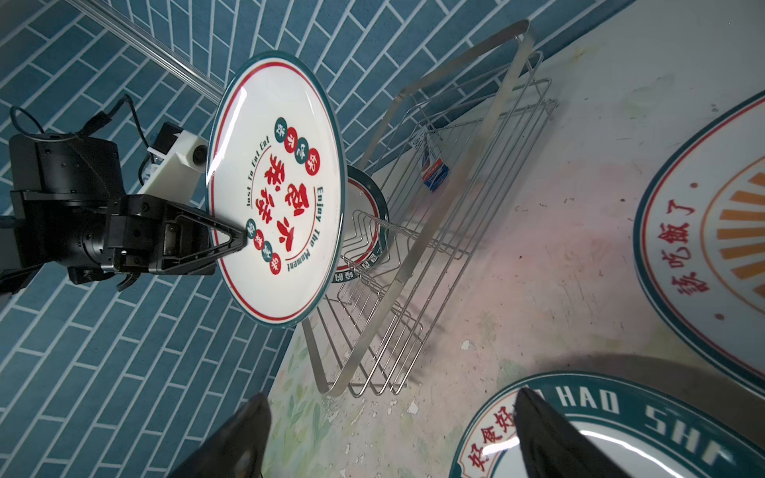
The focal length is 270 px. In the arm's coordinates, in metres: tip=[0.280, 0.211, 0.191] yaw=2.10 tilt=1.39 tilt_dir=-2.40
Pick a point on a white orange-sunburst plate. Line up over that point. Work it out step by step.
White orange-sunburst plate: at (699, 221)
Going straight down, the gripper lands at: (598, 473)
Error right in the image ≈ 0.128 m
Error up in the image ≈ 0.099 m
Image right, in the arm's axes = (cos(yaw), sin(yaw)) = (cos(2.10), sin(2.10)) = (-0.505, 0.863)
Image up, in the arm's axes = (-sin(yaw), cos(yaw)) = (-0.863, -0.505)
Move = error right · image right + error up · image up = 0.128 · (-0.505, 0.863) + 0.099 · (-0.863, -0.505) = (-0.150, 0.060) m
New position = tip + move = (0.280, 0.211) + (-0.150, 0.060) = (0.130, 0.271) m
Length of the move = √((-0.150)² + 0.060²) = 0.162 m
Lined up before the move (within 0.02 m)? 0.162 ≥ 0.02, so no
